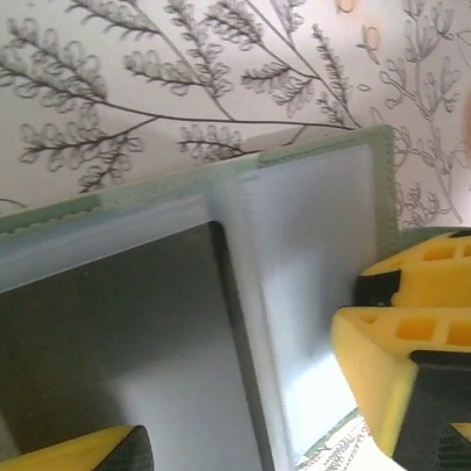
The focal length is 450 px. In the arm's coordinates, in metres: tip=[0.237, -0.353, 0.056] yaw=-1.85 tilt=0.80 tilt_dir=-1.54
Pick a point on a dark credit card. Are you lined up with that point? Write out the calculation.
Dark credit card: at (107, 349)
Going straight down, the gripper lands at: (196, 389)
Offset right in the image ~ -0.022 m
Offset up in the image ~ 0.018 m
Image right, in the arm's axes = (cos(yaw), sin(yaw)) = (cos(-1.85), sin(-1.85)) = (-0.276, -0.961)
Image up, in the arm's axes = (-sin(yaw), cos(yaw)) = (0.961, -0.276)
Move = offset right * image right + offset up * image up = -0.022 * (-0.276, -0.961) + 0.018 * (0.961, -0.276) = (0.023, 0.016) m
Goal = tip + move = (0.237, -0.353) + (0.023, 0.016) = (0.260, -0.337) m
Distance to move = sqrt(0.023**2 + 0.016**2) = 0.028 m
Lined up (within 0.02 m)? 0.028 >= 0.02, so no
